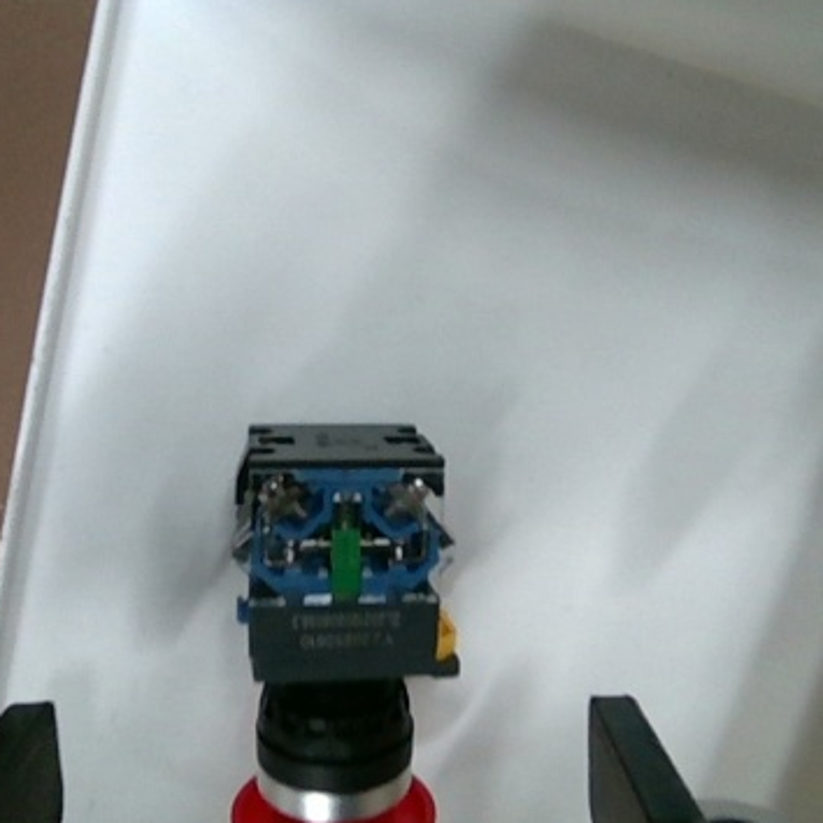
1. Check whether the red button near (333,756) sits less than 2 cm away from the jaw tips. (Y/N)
Y.
